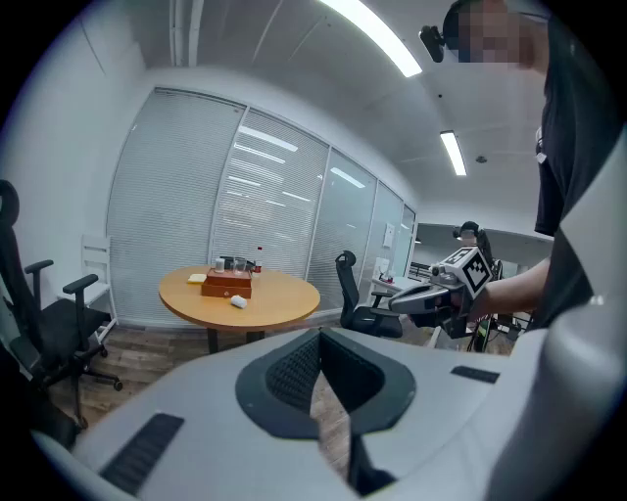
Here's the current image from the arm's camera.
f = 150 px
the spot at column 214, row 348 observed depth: 0.88 meters
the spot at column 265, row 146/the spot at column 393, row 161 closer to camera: the spot at column 265, row 146
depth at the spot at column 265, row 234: 1.48 meters
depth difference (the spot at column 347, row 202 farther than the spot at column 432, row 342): 0.94 meters
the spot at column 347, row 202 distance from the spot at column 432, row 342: 1.98 meters
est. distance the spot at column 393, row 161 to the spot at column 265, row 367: 3.54 meters
